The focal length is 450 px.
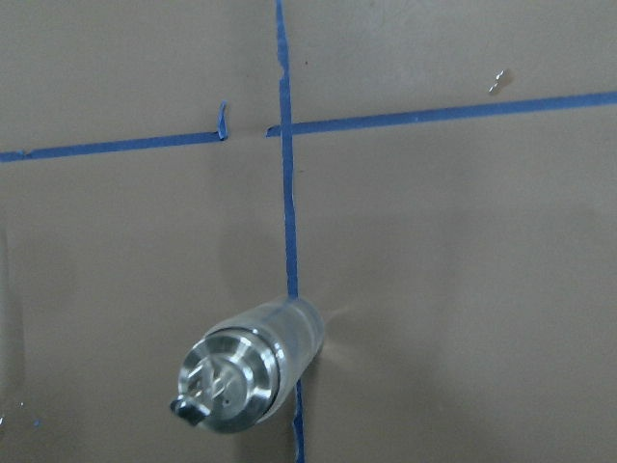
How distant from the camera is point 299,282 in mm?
396

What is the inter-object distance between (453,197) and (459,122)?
6.4cm

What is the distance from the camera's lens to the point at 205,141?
1.351 ft

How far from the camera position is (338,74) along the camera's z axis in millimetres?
394

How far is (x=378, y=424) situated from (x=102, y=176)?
341 millimetres

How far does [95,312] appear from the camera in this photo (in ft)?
1.40

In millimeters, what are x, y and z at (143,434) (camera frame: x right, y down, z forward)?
(-155, 191, 415)

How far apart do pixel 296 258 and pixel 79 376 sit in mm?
240

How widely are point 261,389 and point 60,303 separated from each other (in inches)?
11.44

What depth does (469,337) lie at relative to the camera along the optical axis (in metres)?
0.37

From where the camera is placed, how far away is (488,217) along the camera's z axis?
372 millimetres

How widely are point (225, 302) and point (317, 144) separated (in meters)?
0.17

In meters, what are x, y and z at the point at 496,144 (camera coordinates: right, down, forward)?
(0.156, -0.072, 0.372)

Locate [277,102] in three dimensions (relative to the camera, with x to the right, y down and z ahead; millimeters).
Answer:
(-29, -115, 402)

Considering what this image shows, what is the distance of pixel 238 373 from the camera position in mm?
231

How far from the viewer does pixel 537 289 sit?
0.36 m

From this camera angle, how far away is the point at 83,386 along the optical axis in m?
0.43

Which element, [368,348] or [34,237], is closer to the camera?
[368,348]

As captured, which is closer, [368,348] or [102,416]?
[368,348]

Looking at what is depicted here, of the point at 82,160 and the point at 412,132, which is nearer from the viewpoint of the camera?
the point at 412,132

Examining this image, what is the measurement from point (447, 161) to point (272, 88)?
0.17 metres
